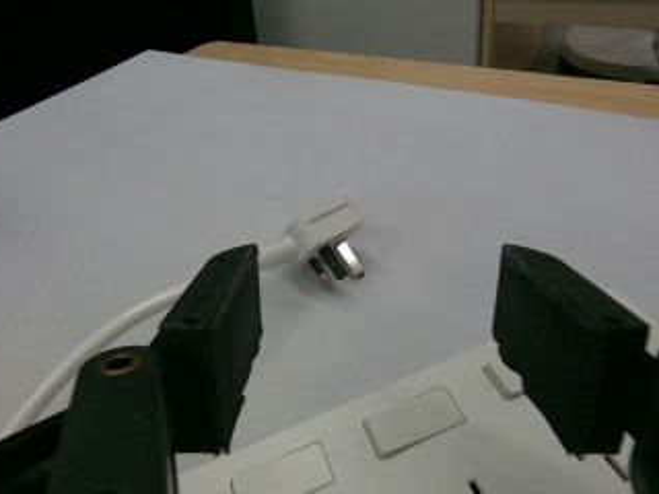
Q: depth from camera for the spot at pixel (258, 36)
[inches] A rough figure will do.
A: approx. 68 in
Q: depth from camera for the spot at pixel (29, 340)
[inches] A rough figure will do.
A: approx. 9 in
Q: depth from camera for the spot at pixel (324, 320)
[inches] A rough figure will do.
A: approx. 8 in
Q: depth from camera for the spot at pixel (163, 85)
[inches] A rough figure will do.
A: approx. 19 in
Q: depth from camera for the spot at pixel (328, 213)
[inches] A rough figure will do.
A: approx. 8 in
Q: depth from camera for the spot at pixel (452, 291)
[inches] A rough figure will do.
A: approx. 8 in
